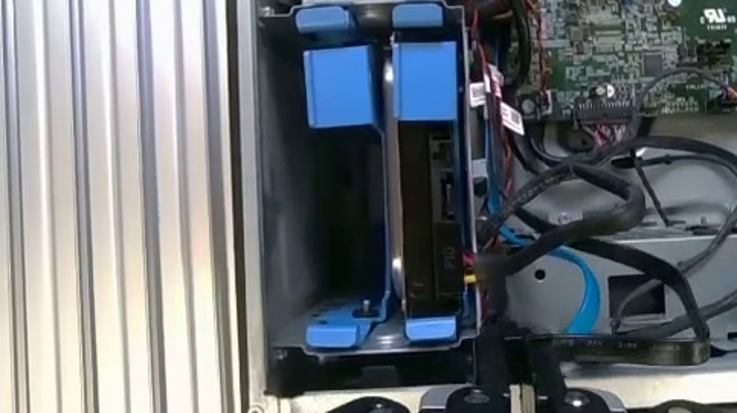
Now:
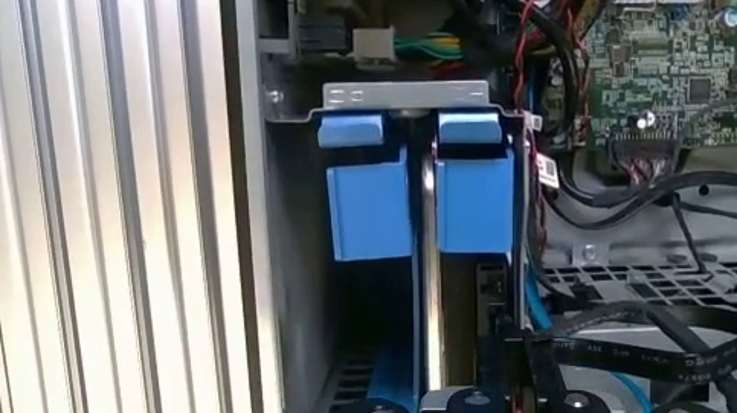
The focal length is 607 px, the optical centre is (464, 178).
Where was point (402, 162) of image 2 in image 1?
[365, 48]
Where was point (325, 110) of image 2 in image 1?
[303, 6]
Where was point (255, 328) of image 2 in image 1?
[241, 174]
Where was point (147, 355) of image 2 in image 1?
[156, 323]
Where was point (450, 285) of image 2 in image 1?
[408, 155]
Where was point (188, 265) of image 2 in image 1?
[198, 237]
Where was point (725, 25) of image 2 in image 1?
[670, 6]
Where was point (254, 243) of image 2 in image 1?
[242, 100]
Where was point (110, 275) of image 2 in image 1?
[128, 246]
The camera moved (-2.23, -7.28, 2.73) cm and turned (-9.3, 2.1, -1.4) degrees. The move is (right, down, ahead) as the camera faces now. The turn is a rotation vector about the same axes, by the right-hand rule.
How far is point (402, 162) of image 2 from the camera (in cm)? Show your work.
In image 1: (365, 48)
Lens distortion: small
Corrected for the turn = (365, 48) rotated by (9.3, -2.1, 1.4) degrees = (341, -64)
Parallax in y = -64 − 162 = -226 px
Pixels from centre = -64 − 178 = -242 px
Depth = (focal length × move down − pixels from centre × move ahead) ÷ parallax = (607 × (-7.28) − (-242) × 2.73) ÷ (-226) = (-4418.96 − (-660.66)) ÷ (-226) = -3758.3 ÷ (-226) = 16.6 cm
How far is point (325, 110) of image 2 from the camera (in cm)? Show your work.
In image 1: (303, 6)
Lens distortion: small
Corrected for the turn = (303, 6) rotated by (9.3, -2.1, 1.4) degrees = (274, -114)
Parallax in y = -114 − 110 = -224 px
Pixels from centre = -114 − 178 = -292 px
Depth = (focal length × move down − pixels from centre × move ahead) ÷ parallax = (607 × (-7.28) − (-292) × 2.73) ÷ (-224) = (-4418.96 − (-797.16)) ÷ (-224) = -3621.8 ÷ (-224) = 16.2 cm
